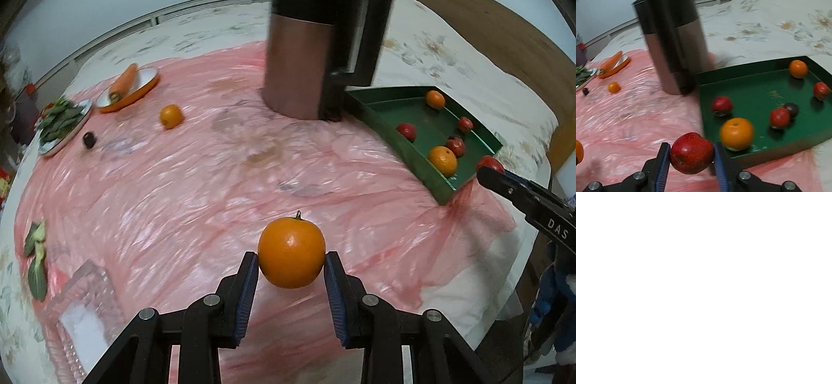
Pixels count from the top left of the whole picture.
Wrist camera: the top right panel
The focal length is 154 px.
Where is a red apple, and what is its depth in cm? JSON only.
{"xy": [692, 152], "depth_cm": 10.3}
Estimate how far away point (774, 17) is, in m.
0.557
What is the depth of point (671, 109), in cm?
30.4
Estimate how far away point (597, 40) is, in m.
1.869
